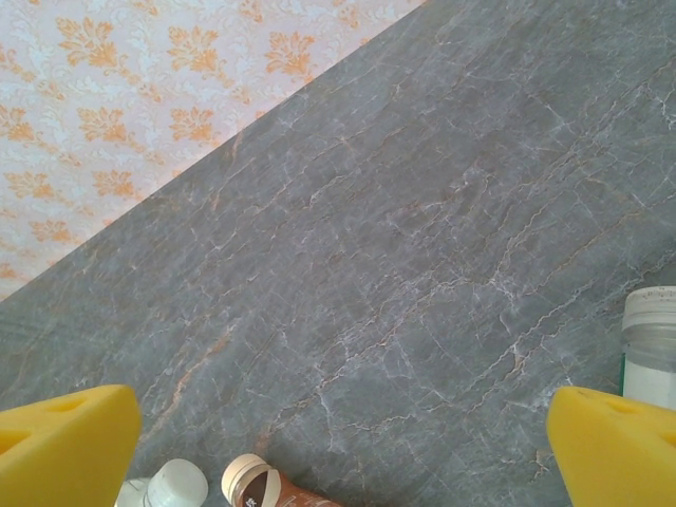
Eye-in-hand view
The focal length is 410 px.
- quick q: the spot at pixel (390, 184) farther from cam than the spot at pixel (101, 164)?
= No
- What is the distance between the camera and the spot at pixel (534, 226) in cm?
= 26.4
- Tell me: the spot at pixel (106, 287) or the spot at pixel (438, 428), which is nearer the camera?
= spot at pixel (438, 428)
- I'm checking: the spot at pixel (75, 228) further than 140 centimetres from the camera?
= No
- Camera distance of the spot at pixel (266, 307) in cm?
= 35.9
